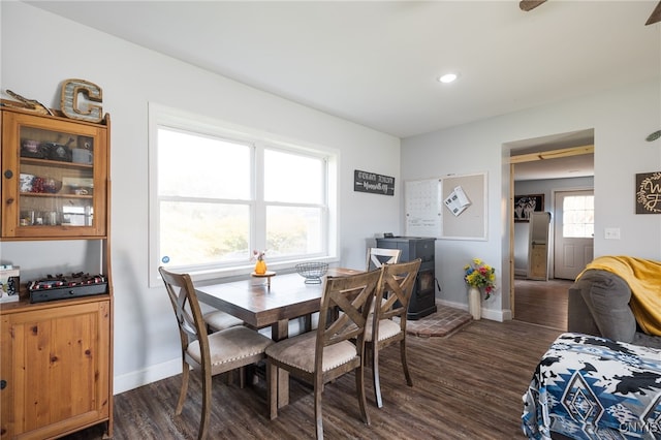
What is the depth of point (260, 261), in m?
2.547
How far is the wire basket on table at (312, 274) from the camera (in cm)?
264.6
